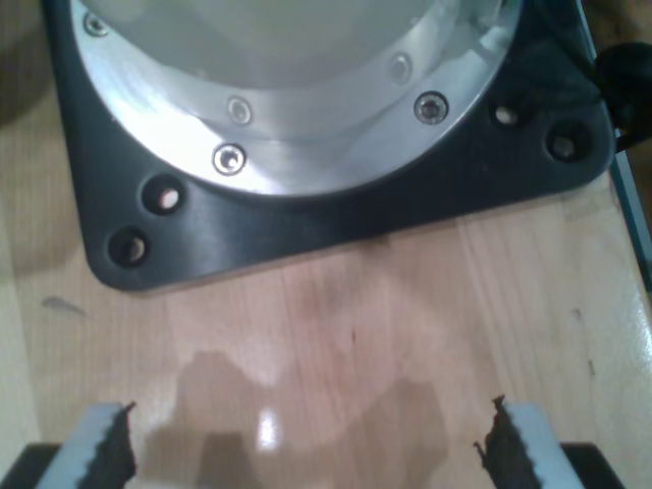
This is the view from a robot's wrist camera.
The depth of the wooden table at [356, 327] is 16.8 centimetres.
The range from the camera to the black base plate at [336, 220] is 16.7 centimetres.
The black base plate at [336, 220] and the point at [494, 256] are 4.3 centimetres apart.
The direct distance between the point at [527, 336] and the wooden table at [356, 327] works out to 4.5 centimetres.
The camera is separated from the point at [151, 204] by 17.4 centimetres.
